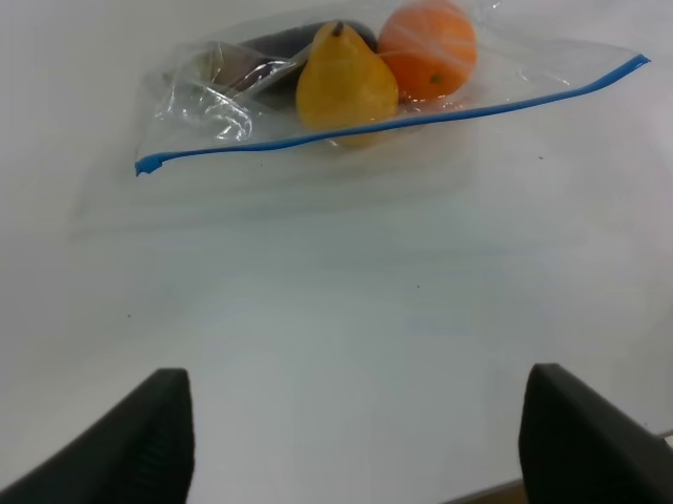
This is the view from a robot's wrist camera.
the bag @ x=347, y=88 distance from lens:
17 in
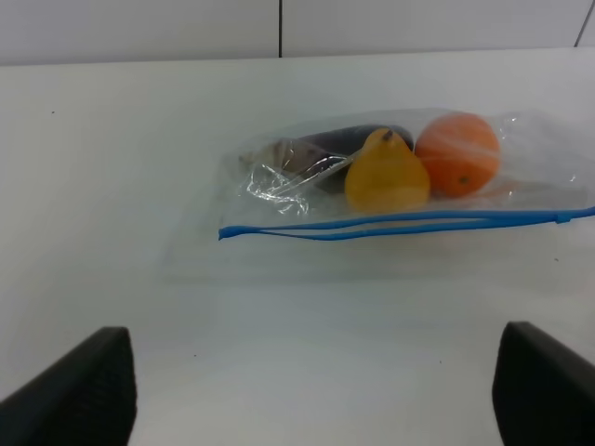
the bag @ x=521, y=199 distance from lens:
22 in
